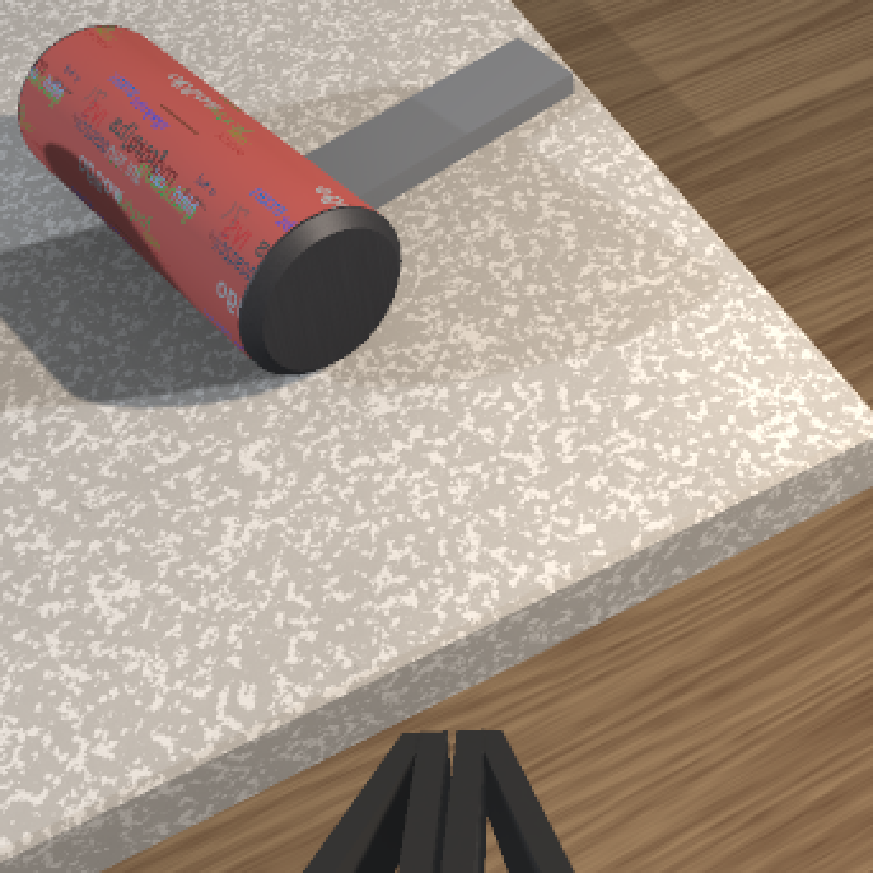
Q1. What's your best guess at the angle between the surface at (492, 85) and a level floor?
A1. 0 degrees.

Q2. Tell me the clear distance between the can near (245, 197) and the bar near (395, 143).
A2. 10mm.

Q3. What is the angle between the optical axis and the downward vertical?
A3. 37 degrees.

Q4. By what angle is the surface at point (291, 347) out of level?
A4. 90 degrees.

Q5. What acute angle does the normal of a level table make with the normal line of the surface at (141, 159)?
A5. 32 degrees.

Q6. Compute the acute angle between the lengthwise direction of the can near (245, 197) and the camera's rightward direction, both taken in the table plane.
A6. 50 degrees.

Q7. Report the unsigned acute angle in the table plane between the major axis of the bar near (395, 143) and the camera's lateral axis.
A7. 37 degrees.

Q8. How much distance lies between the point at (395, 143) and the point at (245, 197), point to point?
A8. 88mm.

